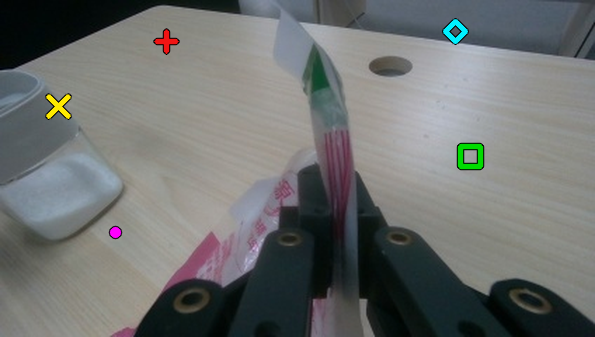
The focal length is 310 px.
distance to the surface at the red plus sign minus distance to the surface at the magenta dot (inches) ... 9.9
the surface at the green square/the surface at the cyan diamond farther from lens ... surface at the cyan diamond
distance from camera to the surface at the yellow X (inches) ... 8.2
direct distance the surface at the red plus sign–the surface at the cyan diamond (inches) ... 62.4
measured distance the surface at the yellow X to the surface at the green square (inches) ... 12.3
